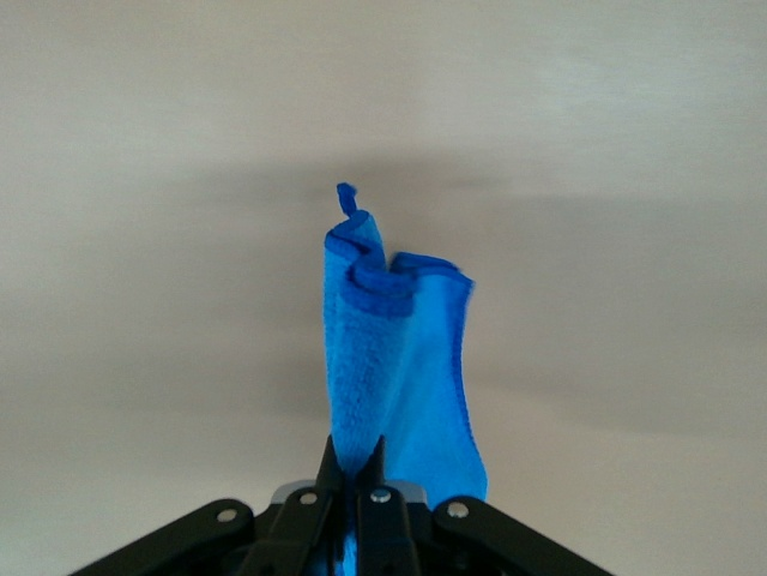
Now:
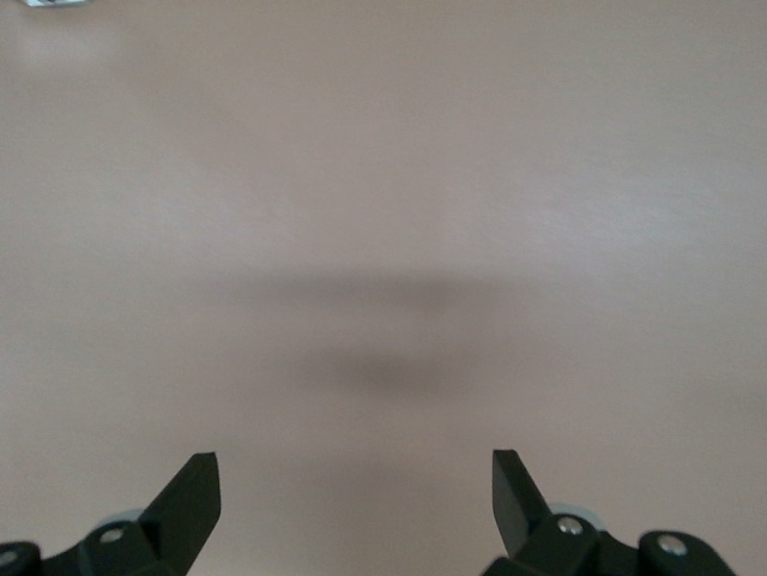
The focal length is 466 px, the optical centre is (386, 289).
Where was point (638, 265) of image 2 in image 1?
[721, 119]
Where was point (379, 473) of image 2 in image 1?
hidden
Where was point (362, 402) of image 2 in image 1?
hidden
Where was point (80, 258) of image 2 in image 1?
out of view
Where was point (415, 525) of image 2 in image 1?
hidden
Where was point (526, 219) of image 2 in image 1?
[559, 66]
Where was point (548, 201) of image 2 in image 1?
[590, 34]
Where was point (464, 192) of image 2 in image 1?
[466, 35]
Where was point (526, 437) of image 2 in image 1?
[563, 361]
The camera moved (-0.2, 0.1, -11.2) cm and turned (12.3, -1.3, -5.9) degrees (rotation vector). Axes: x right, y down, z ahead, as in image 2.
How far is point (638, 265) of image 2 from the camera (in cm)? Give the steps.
Match in image 1: (721, 119)
Lens distortion: small
With the camera's turn undone = (721, 119) rotated by (-12.3, 1.3, 5.9) degrees = (732, 258)
Disparity in x = 732 − 638 = 94 px
Pixels from centre = 732 − 386 = 346 px
Depth = (focal length × move right − pixels from centre × move ahead) / disparity = (466 × (-0.2) − 346 × (-11.2)) / 94 = (-93.2 − (-3875.2)) / 94 = 3782 / 94 = 40.2 cm
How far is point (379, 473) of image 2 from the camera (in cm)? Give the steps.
Match in image 1: hidden, so can't triangulate
Depth by eye ≈ 47.4 cm
